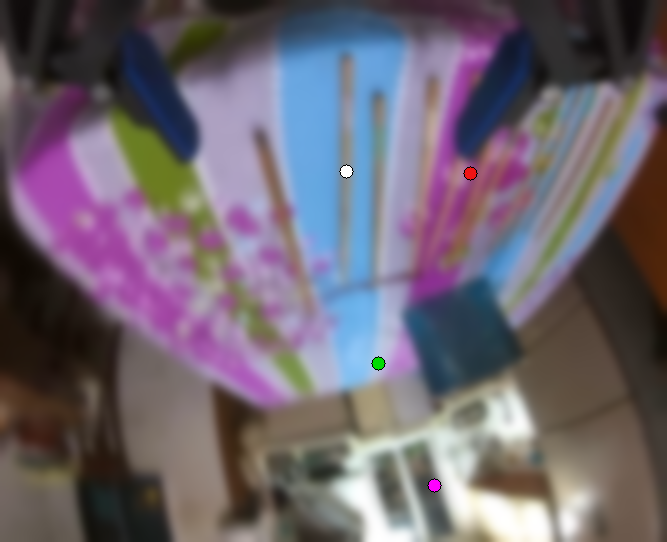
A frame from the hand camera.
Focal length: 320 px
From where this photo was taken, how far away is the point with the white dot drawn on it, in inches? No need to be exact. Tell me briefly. 8 in, roughly.
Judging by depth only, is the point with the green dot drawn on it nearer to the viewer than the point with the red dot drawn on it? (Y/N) N
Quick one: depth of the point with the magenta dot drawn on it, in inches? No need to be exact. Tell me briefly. Roughly 108 in.
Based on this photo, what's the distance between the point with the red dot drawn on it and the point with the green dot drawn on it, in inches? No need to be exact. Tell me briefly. 19 in or so.
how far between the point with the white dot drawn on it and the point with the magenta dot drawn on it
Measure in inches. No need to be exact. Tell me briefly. Best guess: 145 in.
